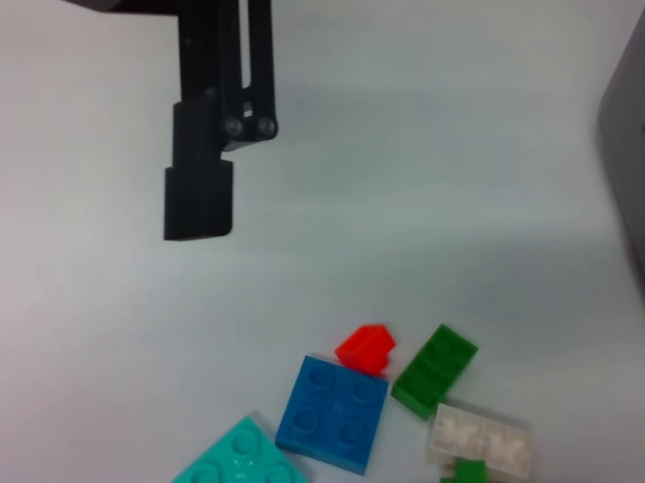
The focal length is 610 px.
closer: the spot at pixel (x=488, y=176) or the spot at pixel (x=223, y=402) ... spot at pixel (x=223, y=402)
closer: the spot at pixel (x=445, y=424) or the spot at pixel (x=404, y=77) ... spot at pixel (x=445, y=424)
closer: the spot at pixel (x=329, y=410) or the spot at pixel (x=119, y=281) ... spot at pixel (x=329, y=410)
range the spot at pixel (x=445, y=424) to the spot at pixel (x=329, y=410) (mm) ... 38
distance camera to the spot at pixel (x=366, y=379) (mm) ... 208
